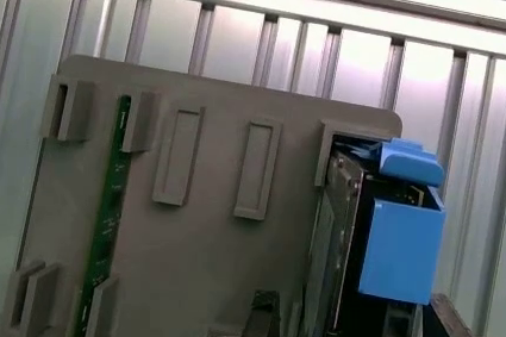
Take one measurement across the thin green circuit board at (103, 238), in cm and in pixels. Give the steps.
Actual size ≈ 12.8 cm
Opposite edges: (84, 335), (130, 104)
Size in the image = √((130 - 84)² + (335 - 104)²) = 236 px
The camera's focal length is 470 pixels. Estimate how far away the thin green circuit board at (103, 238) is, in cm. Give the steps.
Depth = focal length · actual size / size in the image = 470 · 12.8 / 236 = 25.5 cm
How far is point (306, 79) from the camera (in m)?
0.288
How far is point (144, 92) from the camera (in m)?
0.261
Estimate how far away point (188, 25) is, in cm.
28.7
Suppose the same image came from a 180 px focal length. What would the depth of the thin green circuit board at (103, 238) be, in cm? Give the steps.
Depth = focal length · actual size / size in the image = 180 · 12.8 / 236 = 9.8 cm
